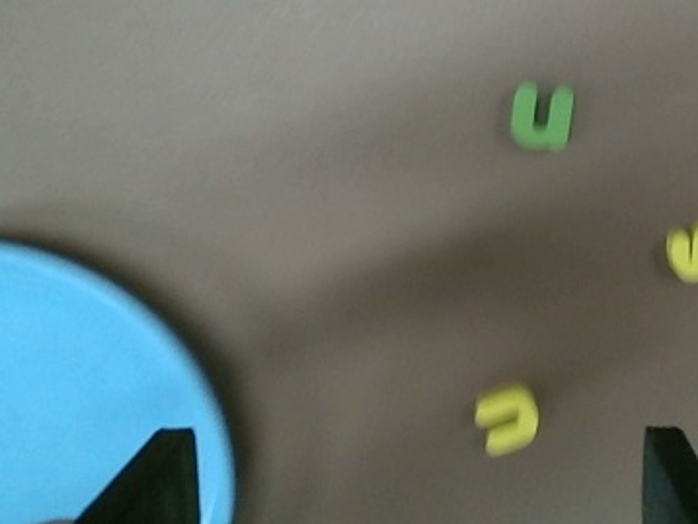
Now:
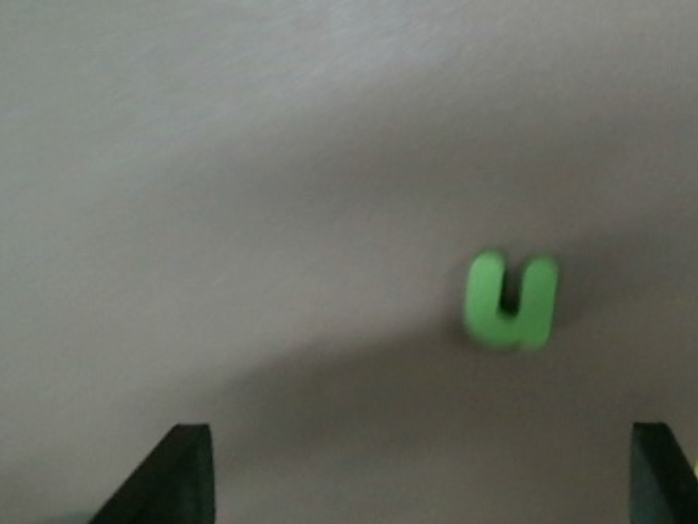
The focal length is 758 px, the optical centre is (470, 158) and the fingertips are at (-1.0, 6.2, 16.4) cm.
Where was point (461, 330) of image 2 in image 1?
[508, 137]
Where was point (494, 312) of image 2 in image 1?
[530, 125]
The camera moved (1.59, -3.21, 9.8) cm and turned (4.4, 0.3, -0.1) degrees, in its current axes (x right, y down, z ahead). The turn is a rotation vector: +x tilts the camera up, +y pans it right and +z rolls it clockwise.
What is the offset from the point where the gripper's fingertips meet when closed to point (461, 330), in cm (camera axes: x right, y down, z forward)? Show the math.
In image 1: (508, 137)
Lens distortion: small
Corrected for the turn = (508, 137) rotated by (-4.4, -0.3, 0.1) degrees = (504, 195)
Parallax in y = 195 - 330 = -135 px
Pixels from centre = 195 - 158 = 37 px
Depth = (focal length * move down - pixels from centre * move ahead) / parallax = (758 * (-3.21) - 37 * 9.8) / (-135) = (-2433.18 - 362.6) / (-135) = -2795.78 / (-135) = 20.7 cm
Right of the camera = (x - centre x) * depth / focal length = (461 - 470) * 20.7 / 758 = -0.2 cm
Down from the camera = (y - centre y) * depth / focal length = (330 - 158) * 20.7 / 758 = 4.7 cm
From the fingertips = (right, down, depth) - fingertips = (-0.2, 4.7, 20.7) - (-1.0, 6.2, 16.4) = (0.8, -1.5, 4.3) cm
Would the fingertips close on that exact spot? no
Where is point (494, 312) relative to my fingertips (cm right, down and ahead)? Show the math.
In image 1: (530, 125)
Lens distortion: small
Corrected for the turn = (530, 125) rotated by (-4.4, -0.3, 0.1) degrees = (526, 183)
Parallax in y = 183 - 312 = -129 px
Pixels from centre = 183 - 158 = 25 px
Depth = (focal length * move down - pixels from centre * move ahead) / parallax = (758 * (-3.21) - 25 * 9.8) / (-129) = (-2433.18 - 245) / (-129) = -2678.18 / (-129) = 20.8 cm
Right of the camera = (x - centre x) * depth / focal length = (494 - 470) * 20.8 / 758 = 0.7 cm
Down from the camera = (y - centre y) * depth / focal length = (312 - 158) * 20.8 / 758 = 4.2 cm
From the fingertips = (right, down, depth) - fingertips = (0.7, 4.2, 20.8) - (-1.0, 6.2, 16.4) = (1.7, -2.0, 4.4) cm
Would the fingertips close on that exact spot? no
